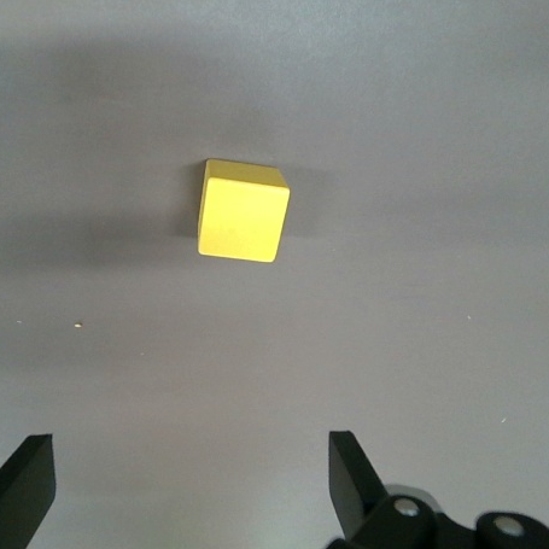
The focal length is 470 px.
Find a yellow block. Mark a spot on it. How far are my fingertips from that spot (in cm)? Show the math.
Where the fingertips would meet: at (191, 440), depth ≈ 16.4 cm
Yellow block: at (245, 199), depth ≈ 27.5 cm
Ahead = object depth − fingertip depth = 27.5 − 16.4 = 11.1 cm
Right of the fingertips ≈ 2.4 cm
Down from the fingertips ≈ -10.2 cm
Total distance = √(ahead² + right² + down²) = √(11.1² + 2.4² + (-10.2)²) = 15.3 cm
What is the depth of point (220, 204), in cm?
27.6
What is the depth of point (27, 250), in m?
0.337
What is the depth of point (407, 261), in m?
0.350
